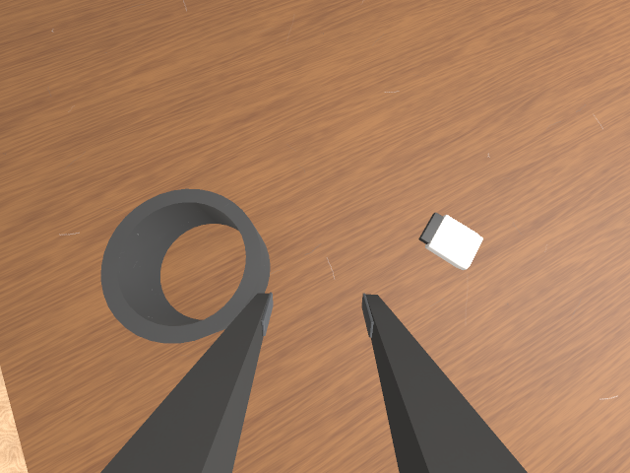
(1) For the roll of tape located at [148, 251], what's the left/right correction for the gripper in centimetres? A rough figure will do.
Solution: Left by 12 cm
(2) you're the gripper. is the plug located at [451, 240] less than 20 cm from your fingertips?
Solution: Yes
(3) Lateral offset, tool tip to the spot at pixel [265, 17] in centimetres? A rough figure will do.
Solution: Left by 6 cm
